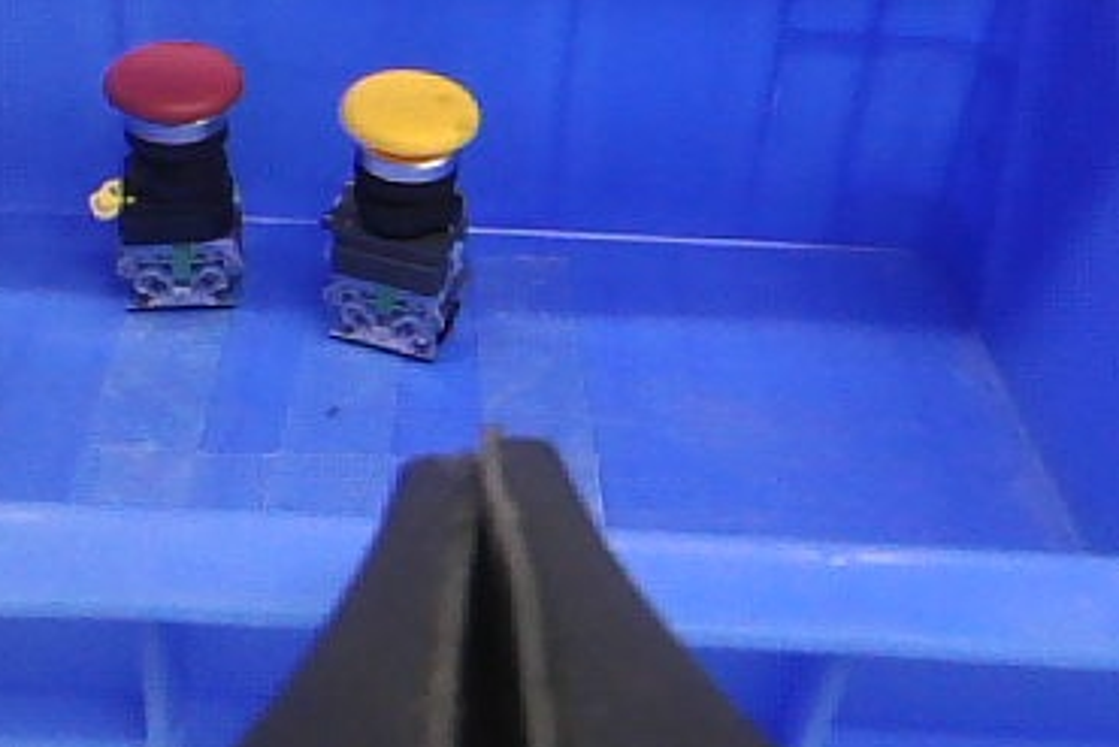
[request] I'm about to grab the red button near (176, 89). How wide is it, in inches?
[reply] 1.5 in
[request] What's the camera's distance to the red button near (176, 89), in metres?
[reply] 0.405 m
